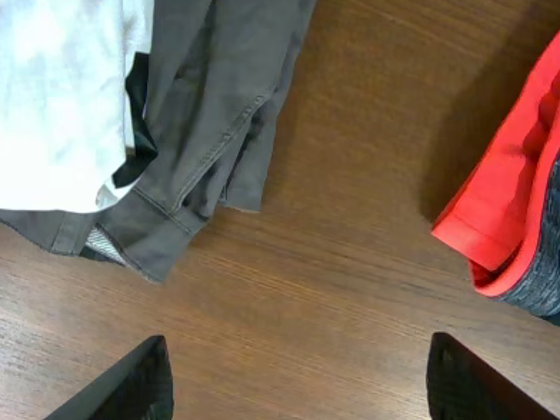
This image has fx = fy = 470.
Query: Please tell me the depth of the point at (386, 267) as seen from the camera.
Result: about 309 millimeters
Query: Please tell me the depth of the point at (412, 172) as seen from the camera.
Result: about 296 millimeters
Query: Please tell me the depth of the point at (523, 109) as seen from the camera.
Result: about 258 millimeters
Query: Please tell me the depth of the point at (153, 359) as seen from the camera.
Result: about 86 millimeters
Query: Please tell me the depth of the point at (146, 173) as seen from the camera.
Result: about 271 millimeters
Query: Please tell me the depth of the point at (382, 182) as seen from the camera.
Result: about 298 millimeters
